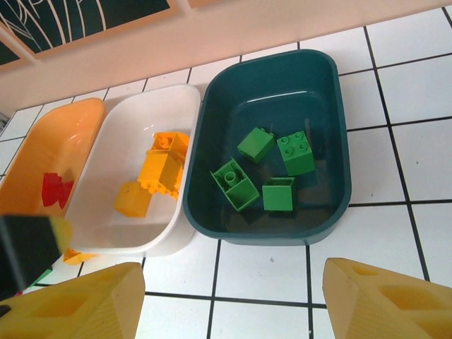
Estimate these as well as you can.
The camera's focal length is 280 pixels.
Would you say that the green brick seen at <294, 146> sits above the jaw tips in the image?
Yes.
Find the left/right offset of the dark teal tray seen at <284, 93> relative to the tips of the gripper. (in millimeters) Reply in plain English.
It's 81 mm right.
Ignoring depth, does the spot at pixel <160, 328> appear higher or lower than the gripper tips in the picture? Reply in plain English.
The spot at pixel <160, 328> is lower in the picture.
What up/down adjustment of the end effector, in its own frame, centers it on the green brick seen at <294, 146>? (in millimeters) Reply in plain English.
Move the gripper 39 mm down.
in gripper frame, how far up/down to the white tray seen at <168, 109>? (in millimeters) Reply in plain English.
It's 34 mm down in the gripper's frame.
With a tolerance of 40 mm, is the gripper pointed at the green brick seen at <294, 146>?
No.
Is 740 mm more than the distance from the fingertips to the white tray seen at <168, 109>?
Yes.
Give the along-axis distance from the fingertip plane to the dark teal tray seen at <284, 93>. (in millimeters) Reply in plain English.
About 338 mm, forward only.
